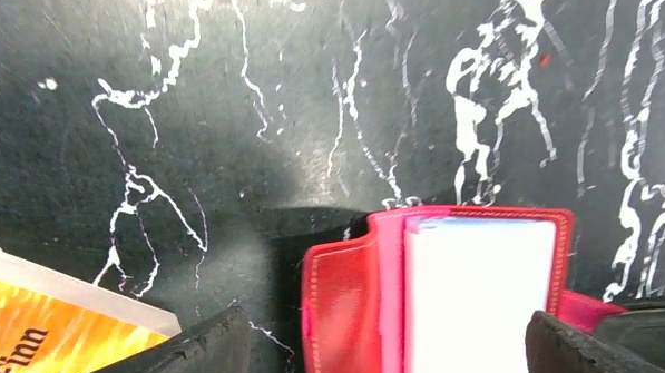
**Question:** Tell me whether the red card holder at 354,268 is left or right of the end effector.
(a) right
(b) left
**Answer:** (b) left

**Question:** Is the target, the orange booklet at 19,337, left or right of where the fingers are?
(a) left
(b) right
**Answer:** (a) left

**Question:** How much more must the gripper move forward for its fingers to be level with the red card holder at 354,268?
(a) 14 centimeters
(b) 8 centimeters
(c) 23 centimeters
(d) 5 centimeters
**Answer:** (d) 5 centimeters

